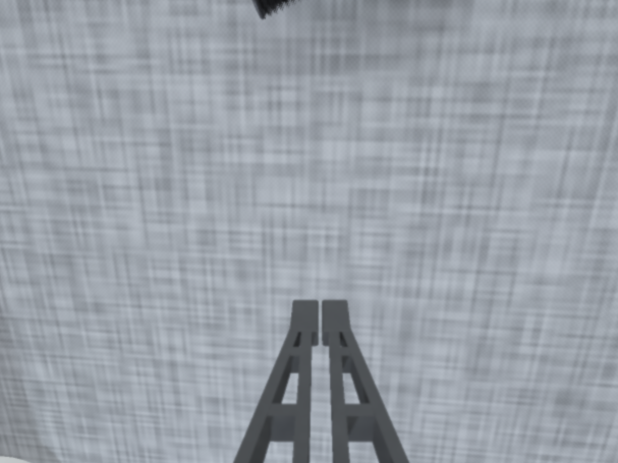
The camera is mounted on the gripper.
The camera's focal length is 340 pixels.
Query: Tell me which of the point at (574, 105) and the point at (243, 311) sits nearer to the lens. Tell me briefly.
Result: Going with the point at (574, 105).
Query: Tell me which of the point at (541, 139) and the point at (516, 407) sits nearer to the lens. Tell me briefly.
Result: Going with the point at (541, 139).
Query: What's the straight distance from the point at (479, 351) over to the point at (574, 105)? Answer in a sentence.
Result: The distance is about 128 millimeters.
Query: Say how far the point at (541, 139) is from the point at (516, 407). Answer in a sentence.
Result: It comes to 146 millimeters.
Query: Please report the distance between the lens and the point at (33, 43). Tell me briefly.
Result: Looks like 164 millimeters.
Query: In the actual world, the point at (33, 43) is how far from the point at (248, 137)? Tell me briefly.
Result: 111 millimeters
